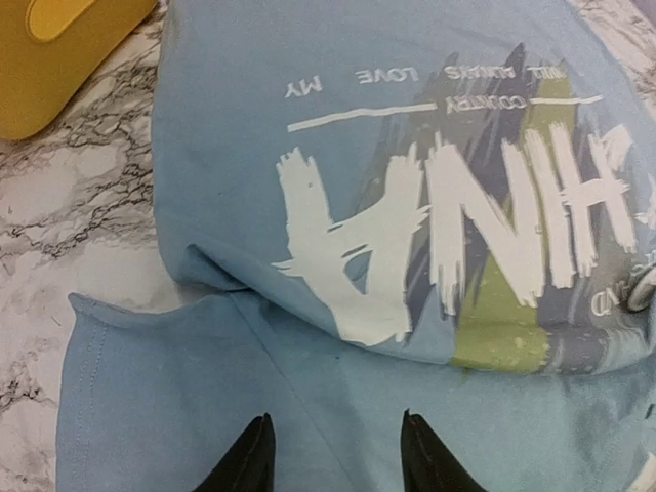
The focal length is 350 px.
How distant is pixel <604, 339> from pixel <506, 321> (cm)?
Approx. 5.7 centimeters
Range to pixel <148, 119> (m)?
Approx. 0.187 meters
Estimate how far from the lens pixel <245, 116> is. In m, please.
Approx. 0.188 meters
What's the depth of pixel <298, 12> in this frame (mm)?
Approx. 222 millimeters
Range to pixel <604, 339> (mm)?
Approx. 138 millimeters
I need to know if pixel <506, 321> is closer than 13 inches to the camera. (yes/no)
Yes
